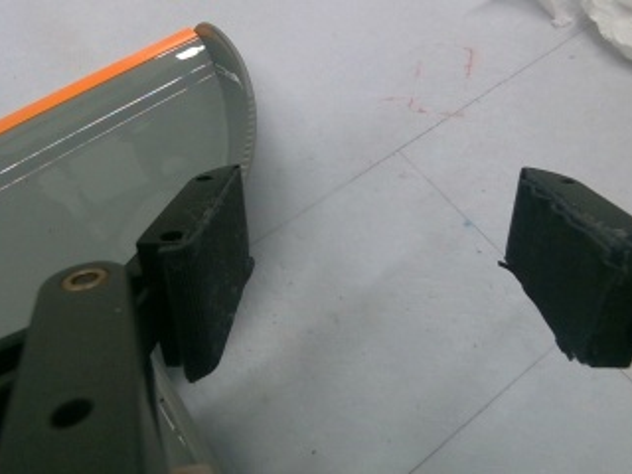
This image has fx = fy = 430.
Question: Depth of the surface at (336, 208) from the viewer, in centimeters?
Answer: around 16.8cm

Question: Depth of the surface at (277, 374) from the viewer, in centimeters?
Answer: around 14.2cm

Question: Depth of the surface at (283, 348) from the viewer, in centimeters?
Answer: around 14.5cm

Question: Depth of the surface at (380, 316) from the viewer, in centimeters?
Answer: around 14.5cm

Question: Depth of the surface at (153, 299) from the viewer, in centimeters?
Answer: around 8.1cm

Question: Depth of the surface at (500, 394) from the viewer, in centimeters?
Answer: around 12.8cm

